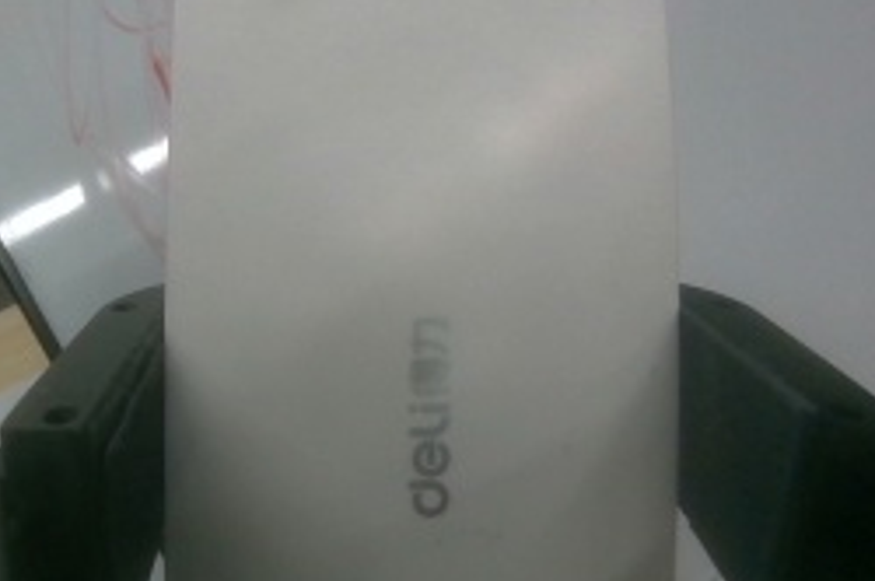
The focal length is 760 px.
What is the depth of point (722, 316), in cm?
8.8
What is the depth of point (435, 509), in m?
0.09
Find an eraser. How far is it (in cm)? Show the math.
Pixel: (425, 302)
Edges: (169, 293), (677, 293)
Apparent size = 677 − 169 = 508 px
Actual size ≈ 6.1 cm
Distance = focal length × actual size / apparent size = 760 × 6.1 / 508 = 9.1 cm
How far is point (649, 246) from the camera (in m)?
0.09
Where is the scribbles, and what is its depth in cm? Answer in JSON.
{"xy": [99, 12], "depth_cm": 17.5}
